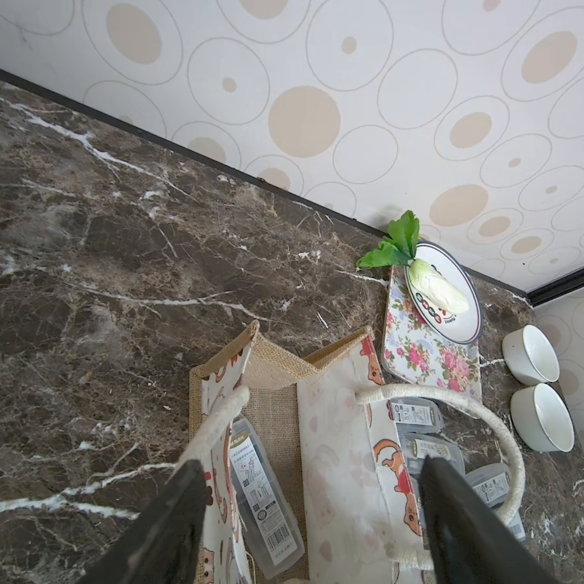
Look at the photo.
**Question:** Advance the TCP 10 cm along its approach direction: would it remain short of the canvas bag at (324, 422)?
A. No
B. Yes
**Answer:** B

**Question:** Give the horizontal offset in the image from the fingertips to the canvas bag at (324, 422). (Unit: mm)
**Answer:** Right by 13 mm

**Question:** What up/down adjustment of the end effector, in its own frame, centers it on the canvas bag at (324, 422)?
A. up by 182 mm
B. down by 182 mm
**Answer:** B

